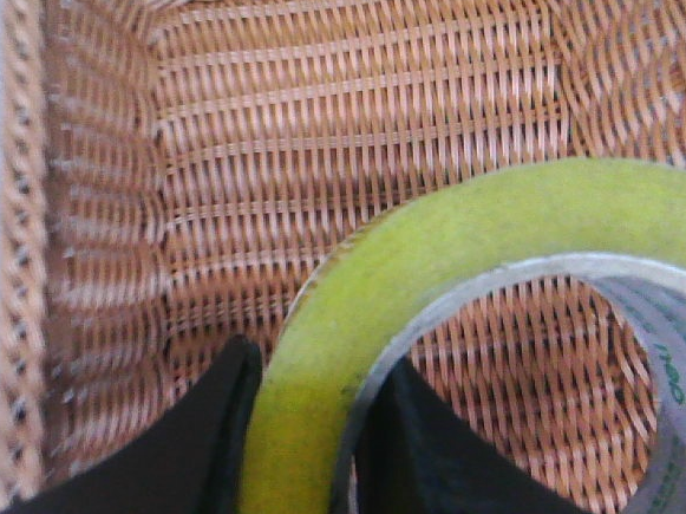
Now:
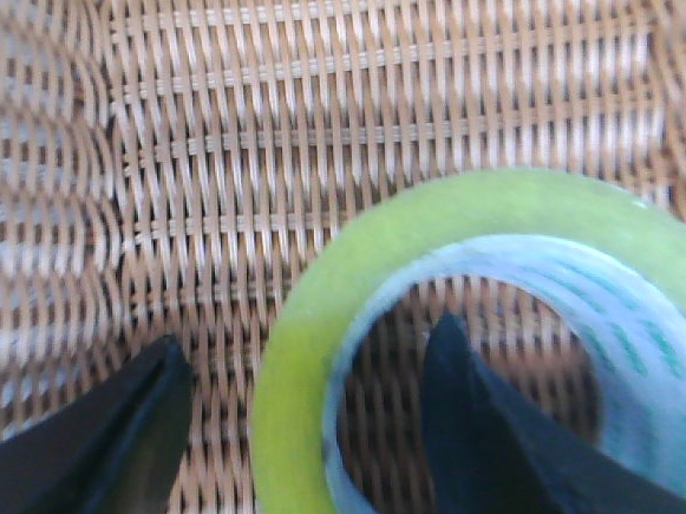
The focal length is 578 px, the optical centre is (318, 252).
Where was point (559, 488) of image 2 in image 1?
on the gripper
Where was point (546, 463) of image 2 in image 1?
on the gripper
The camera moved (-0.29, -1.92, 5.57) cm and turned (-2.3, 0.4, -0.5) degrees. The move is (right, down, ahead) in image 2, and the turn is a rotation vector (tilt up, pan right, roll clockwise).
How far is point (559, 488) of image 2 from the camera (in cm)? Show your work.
In image 1: it moves with the camera, so can't triangulate
Estimated depth ≈ 7.1 cm
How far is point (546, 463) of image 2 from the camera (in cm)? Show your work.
In image 1: it moves with the camera, so can't triangulate
Estimated depth ≈ 7.5 cm
